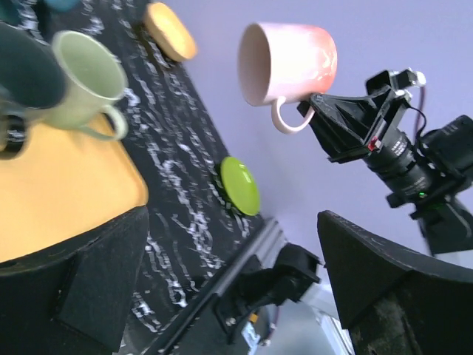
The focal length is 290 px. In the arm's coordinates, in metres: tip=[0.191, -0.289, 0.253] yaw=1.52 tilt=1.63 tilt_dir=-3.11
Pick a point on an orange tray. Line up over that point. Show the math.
Orange tray: pixel (71, 181)
Spot straight below the gripper: (10, 318)
Error right in the image ≈ -0.017 m, ignoring height (the point only appears right of the landing spot because of the viewpoint)
Error up in the image ≈ 0.153 m
Image right, in the arm's axes = (cos(yaw), sin(yaw)) = (cos(1.52), sin(1.52)) = (0.051, 0.999)
Image up, in the arm's axes = (-sin(yaw), cos(yaw)) = (-0.999, 0.051)
Move = error right × image right + error up × image up = -0.017 × (0.051, 0.999) + 0.153 × (-0.999, 0.051) = (-0.154, -0.009) m
Target = tip + move = (0.191, -0.289) + (-0.154, -0.009) = (0.037, -0.298) m
Length of the move = √((-0.154)² + (-0.009)²) = 0.154 m
Lined up before moving (within 0.02 m)? 0.154 ≥ 0.02, so no
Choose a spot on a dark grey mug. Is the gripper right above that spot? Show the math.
Dark grey mug: pixel (33, 86)
Spot straight below the gripper: (10, 318)
Error right in the image ≈ -0.109 m, ignoring height (the point only appears right of the landing spot because of the viewpoint)
Error up in the image ≈ 0.168 m
Image right, in the arm's axes = (cos(yaw), sin(yaw)) = (cos(1.52), sin(1.52)) = (0.051, 0.999)
Image up, in the arm's axes = (-sin(yaw), cos(yaw)) = (-0.999, 0.051)
Move = error right × image right + error up × image up = -0.109 × (0.051, 0.999) + 0.168 × (-0.999, 0.051) = (-0.173, -0.100) m
Target = tip + move = (0.191, -0.289) + (-0.173, -0.100) = (0.018, -0.389) m
Length of the move = √((-0.173)² + (-0.100)²) = 0.200 m
Lined up (within 0.02 m)? 0.200 ≥ 0.02, so no
